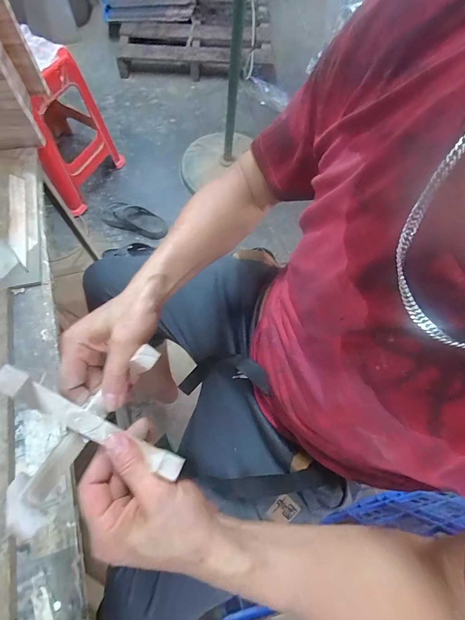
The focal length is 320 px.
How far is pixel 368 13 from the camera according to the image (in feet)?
0.694

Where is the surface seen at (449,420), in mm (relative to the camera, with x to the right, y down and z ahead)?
(124, 63, 191)

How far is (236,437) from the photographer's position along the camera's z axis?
1.643ft

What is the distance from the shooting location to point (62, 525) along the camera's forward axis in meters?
0.423

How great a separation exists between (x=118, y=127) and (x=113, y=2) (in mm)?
524

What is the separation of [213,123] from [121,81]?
49.2 centimetres

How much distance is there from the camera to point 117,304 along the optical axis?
1.065ft

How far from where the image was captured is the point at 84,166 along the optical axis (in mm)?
1182

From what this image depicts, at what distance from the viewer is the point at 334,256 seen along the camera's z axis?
241 mm

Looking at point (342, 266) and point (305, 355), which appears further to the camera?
point (305, 355)

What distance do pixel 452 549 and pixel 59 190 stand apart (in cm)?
136.7

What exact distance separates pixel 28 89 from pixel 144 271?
1.867 feet

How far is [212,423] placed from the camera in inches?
20.77

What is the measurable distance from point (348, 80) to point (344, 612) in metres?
0.403

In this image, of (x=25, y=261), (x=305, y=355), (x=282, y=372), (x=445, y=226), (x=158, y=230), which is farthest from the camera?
(x=158, y=230)

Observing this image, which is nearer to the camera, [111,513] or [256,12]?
[111,513]

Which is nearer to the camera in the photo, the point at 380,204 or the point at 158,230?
the point at 380,204

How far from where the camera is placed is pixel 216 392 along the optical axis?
1.775ft

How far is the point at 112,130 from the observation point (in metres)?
1.378

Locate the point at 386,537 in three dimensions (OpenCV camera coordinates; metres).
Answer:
(0.140, 0.209, 0.308)

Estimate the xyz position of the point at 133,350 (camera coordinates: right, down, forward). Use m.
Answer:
(-0.095, 0.038, 0.303)

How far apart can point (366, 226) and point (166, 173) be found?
1325mm

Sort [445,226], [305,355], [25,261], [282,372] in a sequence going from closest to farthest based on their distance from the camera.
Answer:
[445,226]
[305,355]
[282,372]
[25,261]
